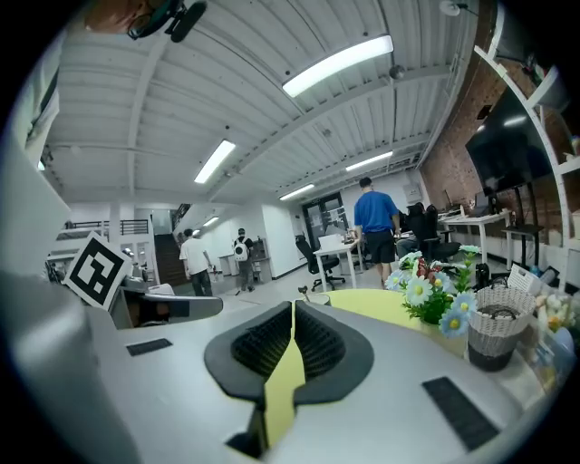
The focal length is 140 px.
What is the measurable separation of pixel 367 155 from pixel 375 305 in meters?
4.327

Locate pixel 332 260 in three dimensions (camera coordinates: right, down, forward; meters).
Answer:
(0.794, 0.536, 2.676)

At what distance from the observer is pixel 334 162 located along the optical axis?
12.678 feet

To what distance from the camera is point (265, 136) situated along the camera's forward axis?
7.646 feet

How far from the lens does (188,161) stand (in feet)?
7.577

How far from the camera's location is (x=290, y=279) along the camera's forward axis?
4.023 metres

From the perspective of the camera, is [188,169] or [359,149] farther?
[359,149]

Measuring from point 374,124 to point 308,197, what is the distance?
370.1 cm

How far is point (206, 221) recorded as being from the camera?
5.260 metres

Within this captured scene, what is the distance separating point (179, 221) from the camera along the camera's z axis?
4.852m

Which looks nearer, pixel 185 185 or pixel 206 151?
pixel 206 151

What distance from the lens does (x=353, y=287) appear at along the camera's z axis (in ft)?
6.424

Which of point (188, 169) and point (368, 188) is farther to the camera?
point (188, 169)

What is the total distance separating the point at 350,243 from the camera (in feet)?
7.974

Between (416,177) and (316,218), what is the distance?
4.305 meters

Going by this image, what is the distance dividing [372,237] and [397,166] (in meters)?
4.551

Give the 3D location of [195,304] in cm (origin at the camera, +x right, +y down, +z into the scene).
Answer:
(-12.5, 9.1, 14.5)

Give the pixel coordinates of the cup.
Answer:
[317, 297]
